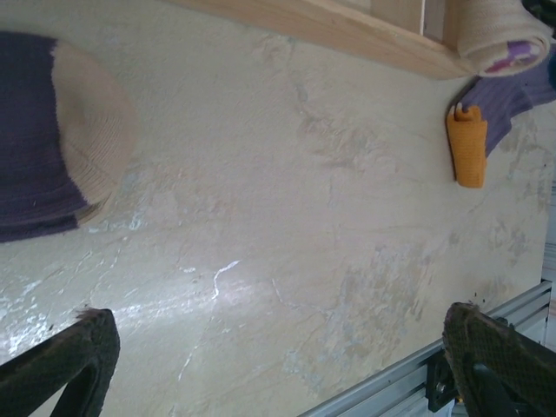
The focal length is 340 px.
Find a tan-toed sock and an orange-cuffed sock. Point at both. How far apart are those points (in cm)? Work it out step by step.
Tan-toed sock: at (65, 134), depth ≈ 14.9 cm
Orange-cuffed sock: at (473, 143), depth ≈ 34.6 cm
Offset in the image plane ≈ 30.0 cm
Depth offset = 34.6 - 14.9 = 19.7 cm
Total distance = √(offset in the image plane² + depth offset²) = √(30.0² + 19.7²) = 35.9 cm
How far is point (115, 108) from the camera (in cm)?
15.6
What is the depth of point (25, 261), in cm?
16.2
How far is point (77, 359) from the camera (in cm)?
7.4
